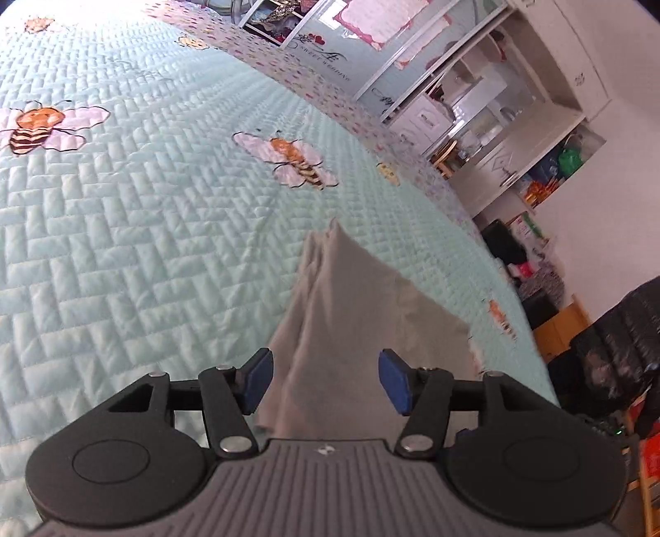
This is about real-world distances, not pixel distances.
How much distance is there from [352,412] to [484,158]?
11.126ft

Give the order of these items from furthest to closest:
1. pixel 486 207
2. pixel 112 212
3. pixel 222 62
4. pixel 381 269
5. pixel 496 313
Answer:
pixel 486 207 → pixel 496 313 → pixel 222 62 → pixel 381 269 → pixel 112 212

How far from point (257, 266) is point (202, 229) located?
0.053 m

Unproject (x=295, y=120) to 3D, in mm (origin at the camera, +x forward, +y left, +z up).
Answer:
(543, 57, 310)

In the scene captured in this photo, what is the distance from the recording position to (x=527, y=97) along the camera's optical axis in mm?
2659

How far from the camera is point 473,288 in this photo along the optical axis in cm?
62.7

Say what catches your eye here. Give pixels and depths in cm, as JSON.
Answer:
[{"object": "folded grey cloth garment", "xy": [351, 313], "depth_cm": 27.3}]

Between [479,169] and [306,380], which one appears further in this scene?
[479,169]

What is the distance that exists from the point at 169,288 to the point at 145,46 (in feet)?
1.656

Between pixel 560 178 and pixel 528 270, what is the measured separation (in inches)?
45.93

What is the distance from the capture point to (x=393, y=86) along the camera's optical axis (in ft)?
6.471

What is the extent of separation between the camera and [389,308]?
321mm

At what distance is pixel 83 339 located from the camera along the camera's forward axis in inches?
4.69

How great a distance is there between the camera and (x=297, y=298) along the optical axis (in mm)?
245

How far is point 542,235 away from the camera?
1917mm

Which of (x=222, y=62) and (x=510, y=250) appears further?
(x=510, y=250)

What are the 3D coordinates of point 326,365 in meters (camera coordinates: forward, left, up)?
(0.214, -0.001, -0.061)

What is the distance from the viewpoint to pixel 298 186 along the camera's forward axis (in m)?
0.370
